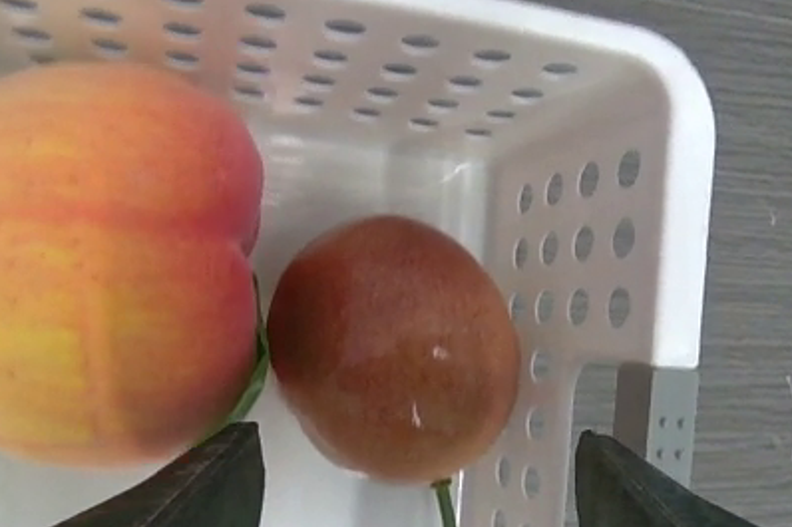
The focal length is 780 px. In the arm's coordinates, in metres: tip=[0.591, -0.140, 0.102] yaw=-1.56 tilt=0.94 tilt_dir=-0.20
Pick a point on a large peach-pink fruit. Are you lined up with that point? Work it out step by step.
Large peach-pink fruit: at (66, 291)
Going straight down, the gripper lands at: (396, 437)
Gap right in the picture ~ -0.061 m
Gap up in the picture ~ 0.026 m
Picture right, in the arm's axes = (cos(yaw), sin(yaw)) = (cos(-1.56), sin(-1.56)) = (0.011, -1.000)
Picture up, in the arm's axes = (-sin(yaw), cos(yaw)) = (1.000, 0.011)
Move = gap right * picture right + gap up * picture up = -0.061 * (0.011, -1.000) + 0.026 * (1.000, 0.011) = (0.025, 0.061) m
Goal = tip + move = (0.591, -0.140) + (0.025, 0.061) = (0.616, -0.079) m
Length of the move = sqrt(0.025**2 + 0.061**2) = 0.066 m
Lined up (within 0.02 m)? 0.066 >= 0.02, so no
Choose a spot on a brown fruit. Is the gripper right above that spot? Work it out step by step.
Brown fruit: at (395, 347)
Going straight down, the gripper lands at: (396, 437)
Gap right in the picture ~ -0.001 m
Gap up in the picture ~ 0.019 m
Picture right, in the arm's axes = (cos(yaw), sin(yaw)) = (cos(-1.56), sin(-1.56)) = (0.011, -1.000)
Picture up, in the arm's axes = (-sin(yaw), cos(yaw)) = (1.000, 0.011)
Move = gap right * picture right + gap up * picture up = -0.001 * (0.011, -1.000) + 0.019 * (1.000, 0.011) = (0.019, 0.001) m
Goal = tip + move = (0.591, -0.140) + (0.019, 0.001) = (0.610, -0.139) m
Length of the move = sqrt(0.019**2 + 0.001**2) = 0.019 m
Lined up (within 0.02 m)? 0.019 < 0.02, so yes
